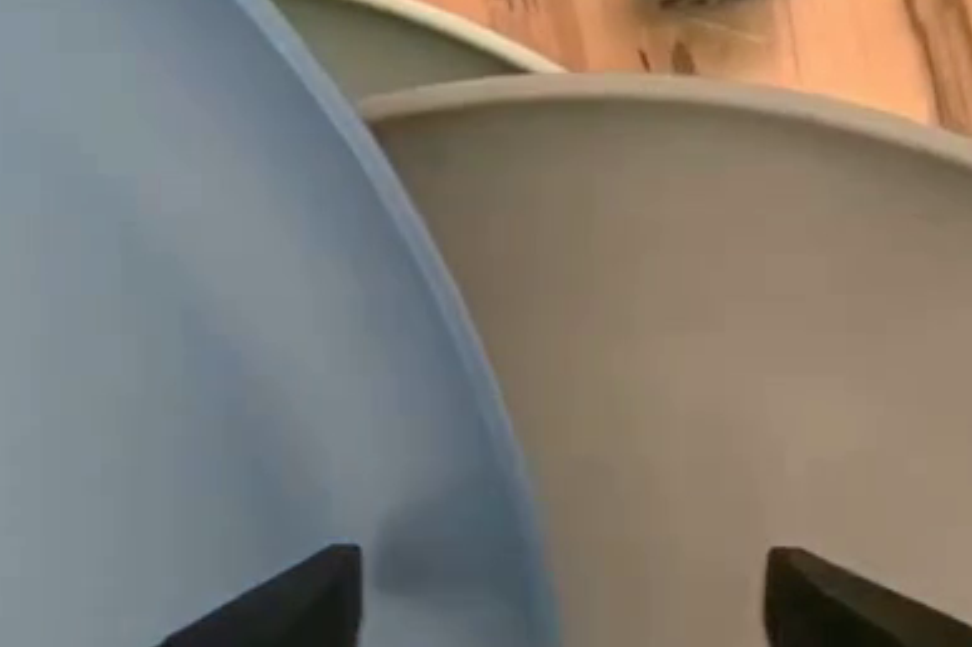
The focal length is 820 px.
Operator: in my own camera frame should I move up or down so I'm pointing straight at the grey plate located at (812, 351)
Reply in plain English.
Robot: Go up to aim at the grey plate located at (812, 351).
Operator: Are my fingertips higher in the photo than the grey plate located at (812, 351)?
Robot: No.
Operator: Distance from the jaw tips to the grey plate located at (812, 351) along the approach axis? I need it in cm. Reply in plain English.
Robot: Estimated 2.3 cm.
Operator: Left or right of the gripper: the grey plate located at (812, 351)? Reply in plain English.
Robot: I'd say right.
